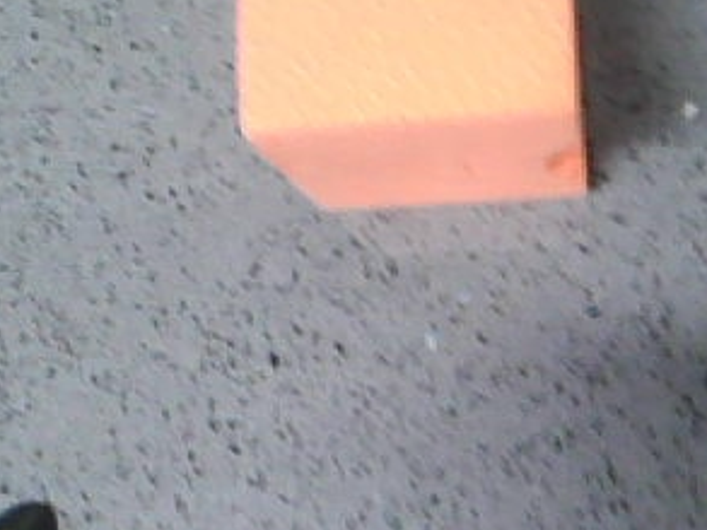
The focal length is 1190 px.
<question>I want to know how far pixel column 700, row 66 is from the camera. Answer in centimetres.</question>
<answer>approximately 25.7 centimetres</answer>
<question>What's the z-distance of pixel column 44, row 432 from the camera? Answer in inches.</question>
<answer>approximately 10.8 inches</answer>
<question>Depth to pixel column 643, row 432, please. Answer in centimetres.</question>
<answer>approximately 24.6 centimetres</answer>
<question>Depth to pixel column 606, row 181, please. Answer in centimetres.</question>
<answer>approximately 25.7 centimetres</answer>
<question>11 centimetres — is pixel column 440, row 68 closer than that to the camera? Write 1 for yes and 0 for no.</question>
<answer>0</answer>
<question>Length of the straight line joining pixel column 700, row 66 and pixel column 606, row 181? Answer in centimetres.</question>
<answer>approximately 3.3 centimetres</answer>
